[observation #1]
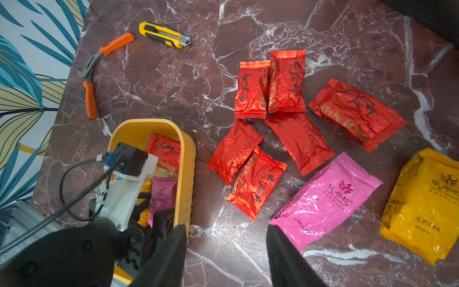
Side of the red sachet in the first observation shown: right.
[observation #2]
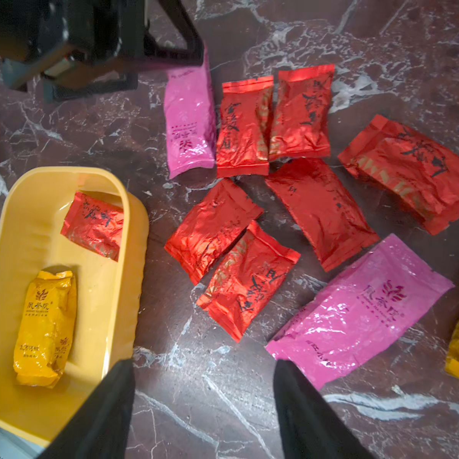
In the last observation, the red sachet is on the right.
